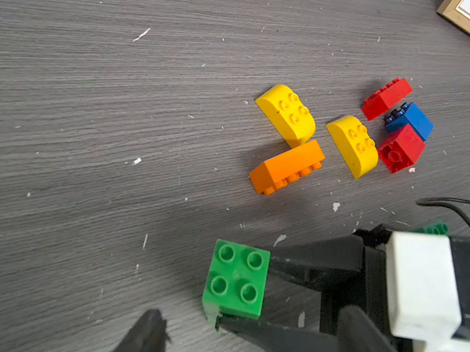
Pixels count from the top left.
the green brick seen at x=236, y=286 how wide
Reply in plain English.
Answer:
Somewhere near 31 millimeters.
